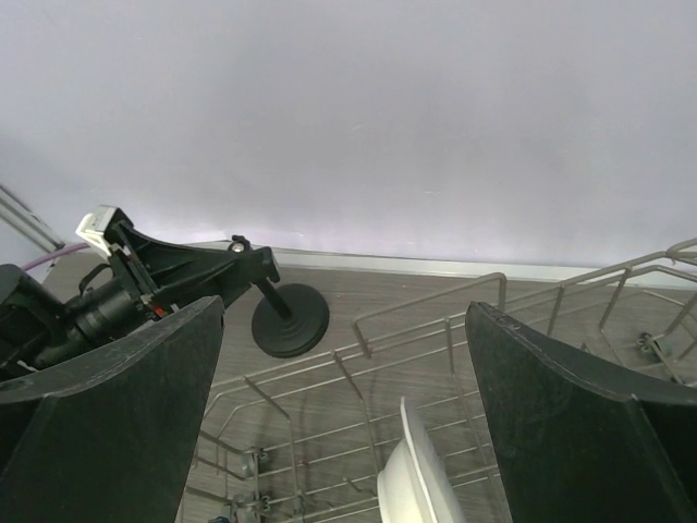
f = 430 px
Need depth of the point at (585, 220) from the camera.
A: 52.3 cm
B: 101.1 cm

A: 52.3 cm

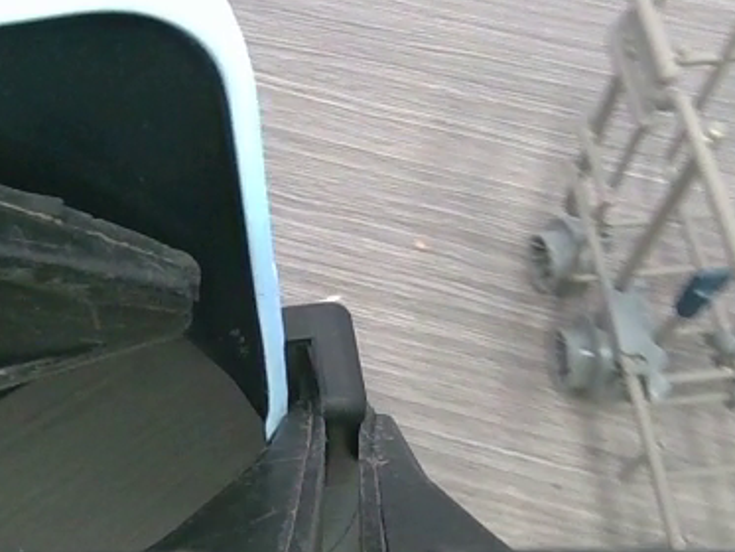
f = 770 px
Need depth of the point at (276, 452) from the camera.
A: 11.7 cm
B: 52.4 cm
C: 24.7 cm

A: 11.7 cm

